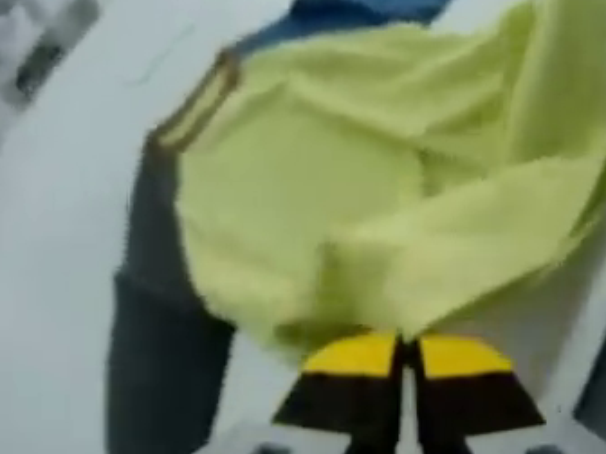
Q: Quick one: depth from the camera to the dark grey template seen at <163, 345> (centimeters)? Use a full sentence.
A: The z-distance from the camera to the dark grey template seen at <163, 345> is 27.7 centimeters.
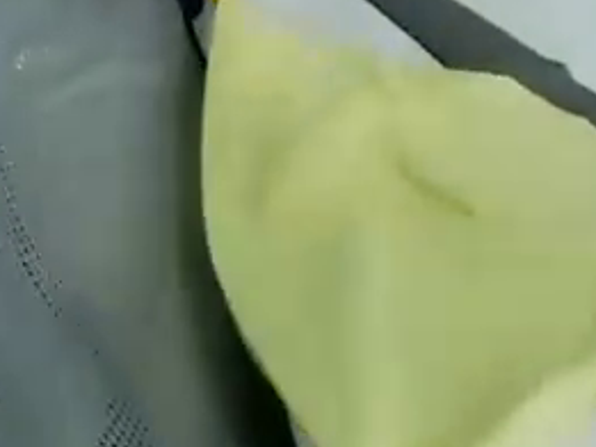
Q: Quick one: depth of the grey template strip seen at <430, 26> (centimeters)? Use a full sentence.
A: The z-distance from the camera to the grey template strip seen at <430, 26> is 46.1 centimeters.
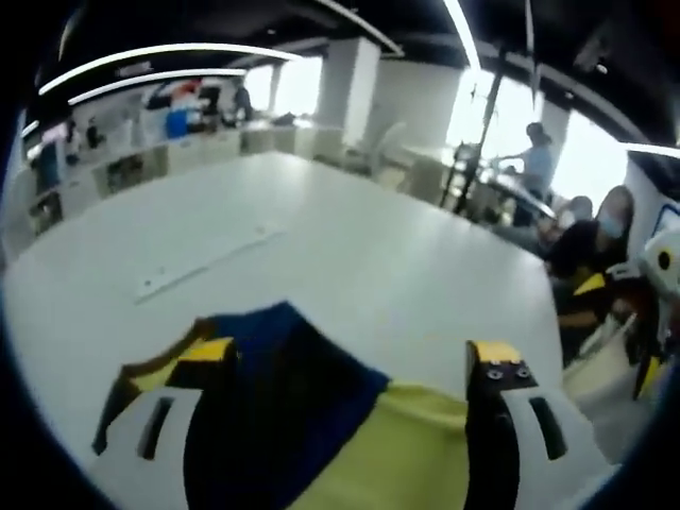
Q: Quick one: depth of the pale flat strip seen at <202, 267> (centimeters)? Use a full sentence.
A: The z-distance from the camera to the pale flat strip seen at <202, 267> is 29.6 centimeters.
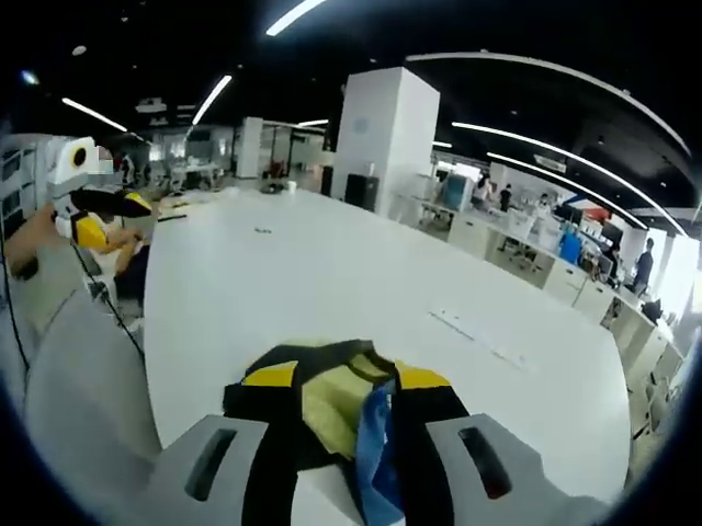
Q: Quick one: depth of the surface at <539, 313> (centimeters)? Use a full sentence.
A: The z-distance from the camera to the surface at <539, 313> is 55.2 centimeters.
